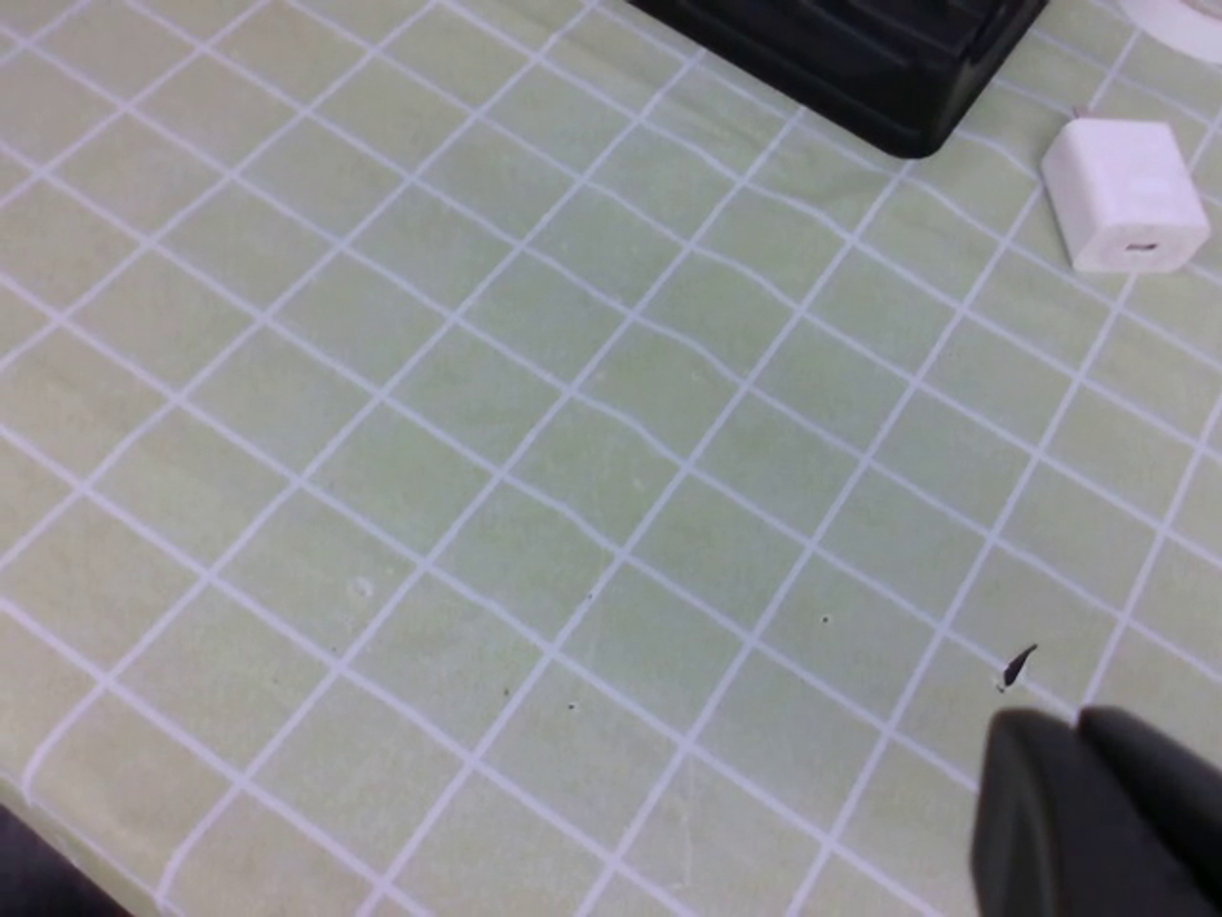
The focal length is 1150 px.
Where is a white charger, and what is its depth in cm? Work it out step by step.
Pixel: (1125, 190)
Edge pixels: (1097, 119), (1150, 272)
Size in pixels = sqrt((1150 - 1097)^2 + (272 - 119)^2) = 162 px
Physical size ≈ 6.3 cm
Distance = focal length * physical size / size in pixels = 1150 * 6.3 / 162 = 44.7 cm
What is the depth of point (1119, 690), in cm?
37.5
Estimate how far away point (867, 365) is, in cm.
41.8
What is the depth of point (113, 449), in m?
0.359
